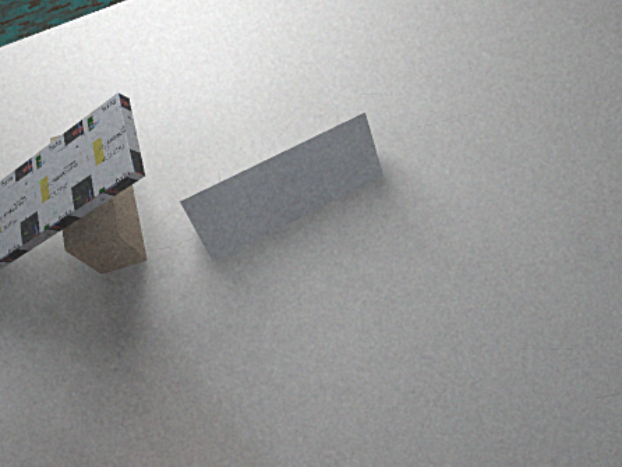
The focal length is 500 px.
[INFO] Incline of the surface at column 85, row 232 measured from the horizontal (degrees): 0 deg
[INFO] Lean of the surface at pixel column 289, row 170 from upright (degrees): 39 deg
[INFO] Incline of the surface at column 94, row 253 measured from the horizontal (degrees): 90 deg
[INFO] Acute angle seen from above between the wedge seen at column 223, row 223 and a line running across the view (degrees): 29 deg
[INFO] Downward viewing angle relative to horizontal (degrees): 70 deg
